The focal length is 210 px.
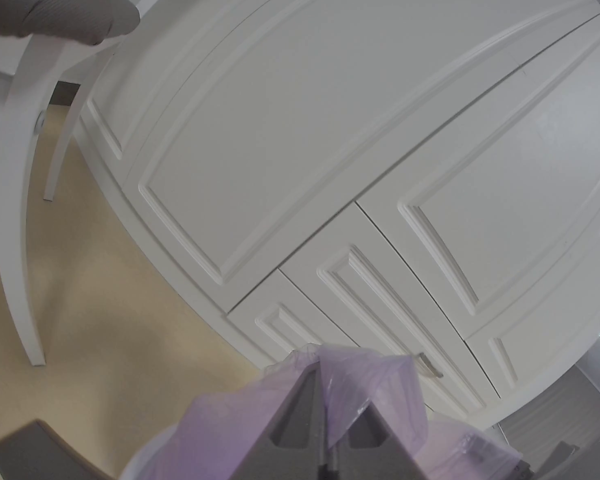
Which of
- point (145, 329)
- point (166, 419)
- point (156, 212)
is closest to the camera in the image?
point (166, 419)

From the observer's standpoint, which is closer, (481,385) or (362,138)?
(362,138)

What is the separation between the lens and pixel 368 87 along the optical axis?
0.286m

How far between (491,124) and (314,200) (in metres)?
0.346

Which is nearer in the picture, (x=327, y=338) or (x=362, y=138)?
(x=362, y=138)

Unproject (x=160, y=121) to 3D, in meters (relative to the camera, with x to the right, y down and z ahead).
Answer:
(-0.297, -0.251, 0.373)

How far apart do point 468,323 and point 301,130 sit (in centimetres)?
50.1

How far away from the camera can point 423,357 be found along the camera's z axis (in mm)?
370

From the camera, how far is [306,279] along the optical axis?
38.6 cm

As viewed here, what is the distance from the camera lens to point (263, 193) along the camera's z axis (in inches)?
14.35

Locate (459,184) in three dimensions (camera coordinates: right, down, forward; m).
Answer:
(0.265, -0.099, 0.289)

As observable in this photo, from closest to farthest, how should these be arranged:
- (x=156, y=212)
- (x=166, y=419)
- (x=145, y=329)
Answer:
(x=166, y=419)
(x=145, y=329)
(x=156, y=212)

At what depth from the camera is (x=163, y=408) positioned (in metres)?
0.270

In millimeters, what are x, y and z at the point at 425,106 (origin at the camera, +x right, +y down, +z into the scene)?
(193, -222, 272)

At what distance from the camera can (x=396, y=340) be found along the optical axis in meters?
0.379

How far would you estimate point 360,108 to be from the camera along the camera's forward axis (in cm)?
29.7

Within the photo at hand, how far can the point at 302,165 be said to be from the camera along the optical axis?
1.113 ft

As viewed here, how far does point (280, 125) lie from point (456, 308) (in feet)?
1.557

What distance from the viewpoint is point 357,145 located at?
31.3 cm

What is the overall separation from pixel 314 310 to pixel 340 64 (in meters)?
0.444

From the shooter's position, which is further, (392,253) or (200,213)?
(200,213)

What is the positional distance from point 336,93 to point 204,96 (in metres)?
0.242

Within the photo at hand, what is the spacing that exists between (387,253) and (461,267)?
152mm
